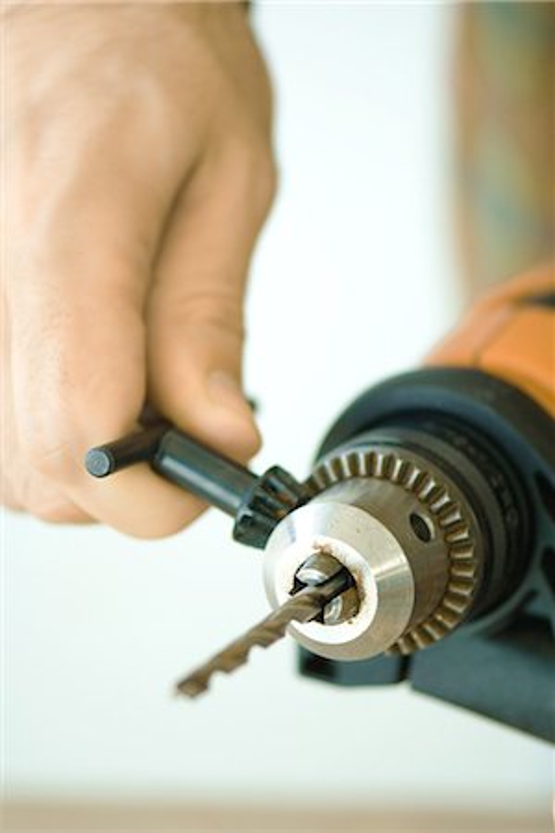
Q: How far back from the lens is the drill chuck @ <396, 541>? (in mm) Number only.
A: 373
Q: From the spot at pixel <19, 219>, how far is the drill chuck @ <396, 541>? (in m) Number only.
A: 0.14
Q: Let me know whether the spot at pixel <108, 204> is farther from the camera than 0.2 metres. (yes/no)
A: yes
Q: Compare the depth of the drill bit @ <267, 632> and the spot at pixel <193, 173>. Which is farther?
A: spot at pixel <193, 173>
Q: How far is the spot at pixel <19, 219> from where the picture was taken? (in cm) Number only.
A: 45
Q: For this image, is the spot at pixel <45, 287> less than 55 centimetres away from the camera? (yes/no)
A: yes
